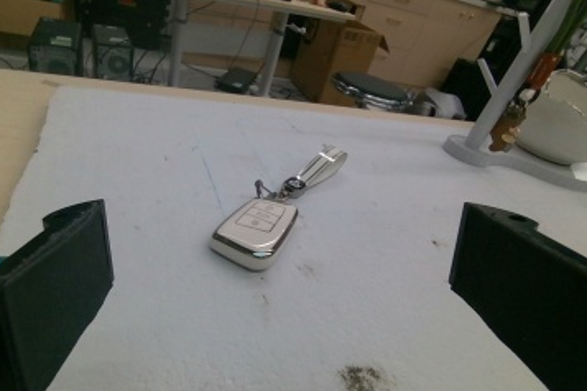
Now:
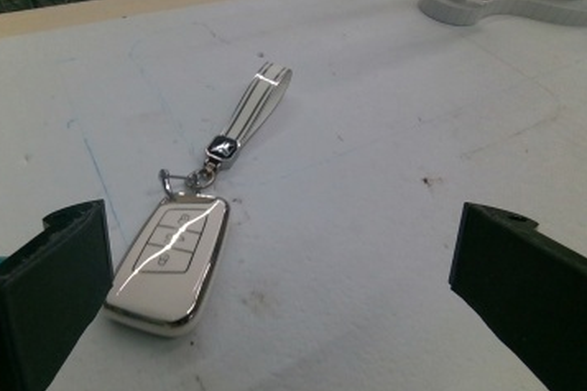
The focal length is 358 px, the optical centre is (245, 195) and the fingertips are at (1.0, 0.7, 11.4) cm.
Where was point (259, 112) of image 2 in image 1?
[321, 172]
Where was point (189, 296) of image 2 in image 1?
[270, 244]
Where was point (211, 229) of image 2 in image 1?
[287, 216]
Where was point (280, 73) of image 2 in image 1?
[337, 154]
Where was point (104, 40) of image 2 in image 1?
[220, 111]
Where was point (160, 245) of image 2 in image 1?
[253, 216]
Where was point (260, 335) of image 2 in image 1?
[308, 288]
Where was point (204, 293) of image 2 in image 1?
[278, 247]
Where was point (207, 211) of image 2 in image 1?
[285, 207]
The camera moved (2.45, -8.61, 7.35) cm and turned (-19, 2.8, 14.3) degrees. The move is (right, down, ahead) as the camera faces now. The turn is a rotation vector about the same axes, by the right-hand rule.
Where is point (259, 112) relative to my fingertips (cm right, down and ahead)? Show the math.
Match in image 1: (321, 172)
Lens distortion: small
With the camera's turn undone = (321, 172) rotated by (19, -2.8, -14.3) degrees = (285, 29)
Disparity in y = 29 - 112 = -83 px
Pixels from centre = 29 - 195 = -166 px
Depth = (focal length · move down - pixels from centre · move ahead) / disparity = (358 · (-8.61) - (-166) · 7.35) / (-83) = (-3082.38 - (-1220.1)) / (-83) = -1862.28 / (-83) = 22.4 cm
Right of the camera = (x - centre x) · depth / focal length = (259 - 245) · 22.4 / 358 = 0.9 cm
Down from the camera = (y - centre y) · depth / focal length = (112 - 195) · 22.4 / 358 = -5.2 cm
Offset = (right, down, depth) - fingertips = (0.9, -5.2, 22.4) - (1.0, 0.7, 11.4) = (-0.1, -5.9, 11.0) cm
Is that point where the fingertips would close? no
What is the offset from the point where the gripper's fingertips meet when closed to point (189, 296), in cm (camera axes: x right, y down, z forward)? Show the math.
Match in image 1: (270, 244)
Lens distortion: small
With the camera's turn undone = (270, 244) rotated by (19, -2.8, -14.3) degrees = (249, 120)
Disparity in y = 120 - 296 = -176 px
Pixels from centre = 120 - 195 = -75 px
Depth = (focal length · move down - pixels from centre · move ahead) / disparity = (358 · (-8.61) - (-75) · 7.35) / (-176) = (-3082.38 - (-551.25)) / (-176) = -2531.13 / (-176) = 14.4 cm
Right of the camera = (x - centre x) · depth / focal length = (189 - 245) · 14.4 / 358 = -2.3 cm
Down from the camera = (y - centre y) · depth / focal length = (296 - 195) · 14.4 / 358 = 4.1 cm
Offset = (right, down, depth) - fingertips = (-2.3, 4.1, 14.4) - (1.0, 0.7, 11.4) = (-3.3, 3.4, 3.0) cm
Is that point where the fingertips would close? no
